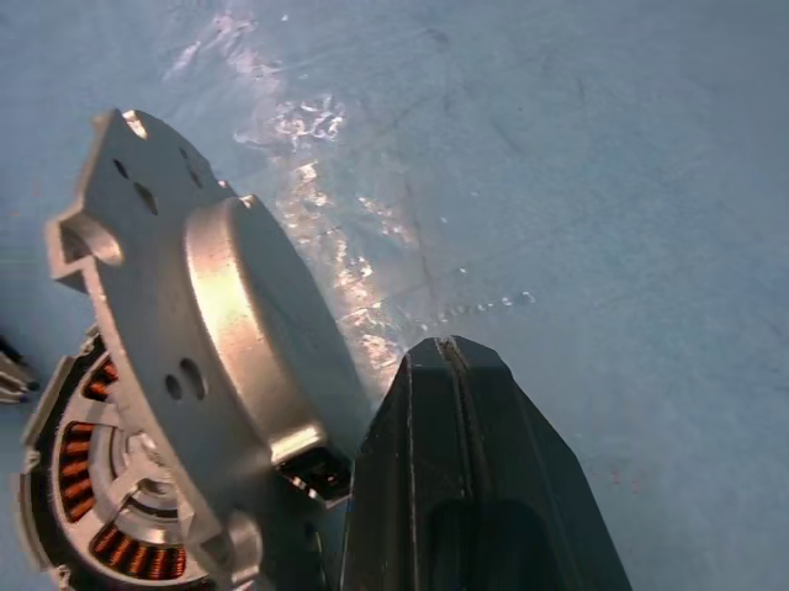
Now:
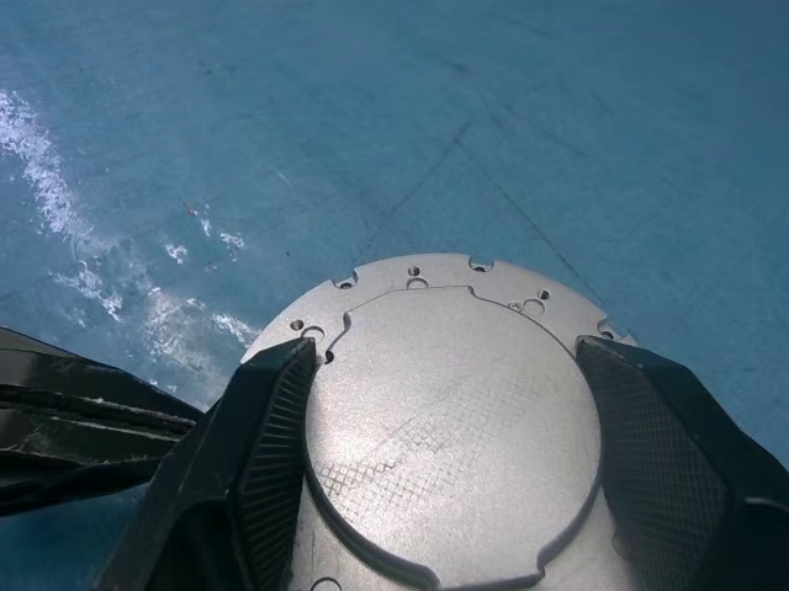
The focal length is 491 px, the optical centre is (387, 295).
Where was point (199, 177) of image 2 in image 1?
hidden
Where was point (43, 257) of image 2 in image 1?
[46, 206]
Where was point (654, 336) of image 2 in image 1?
hidden
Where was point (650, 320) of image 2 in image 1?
hidden
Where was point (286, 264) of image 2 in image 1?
hidden
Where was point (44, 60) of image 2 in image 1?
[102, 34]
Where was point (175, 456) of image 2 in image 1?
on the gripper
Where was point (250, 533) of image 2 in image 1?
on the gripper
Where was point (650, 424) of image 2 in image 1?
on the gripper
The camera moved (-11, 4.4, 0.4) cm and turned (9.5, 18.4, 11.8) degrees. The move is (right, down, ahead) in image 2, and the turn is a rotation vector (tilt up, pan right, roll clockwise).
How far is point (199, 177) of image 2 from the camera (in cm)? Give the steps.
Same point in image 1: hidden, so can't triangulate
Estimated depth ~ 18.6 cm
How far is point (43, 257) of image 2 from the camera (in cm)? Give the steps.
Same point in image 1: (46, 206)
Lens distortion: small
Corrected for the turn = (46, 206) rotated by (-9.5, -18.4, -11.8) degrees = (-272, 389)
Disparity in x = -272 - 43 = -315 px
Pixels from centre = -272 - 387 = -659 px
Depth = (focal length * move right - pixels from centre * move ahead) / disparity = (491 * (-11) - (-659) * 0.4) / (-315) = (-5401 - (-263.6)) / (-315) = -5137.4 / (-315) = 16.3 cm
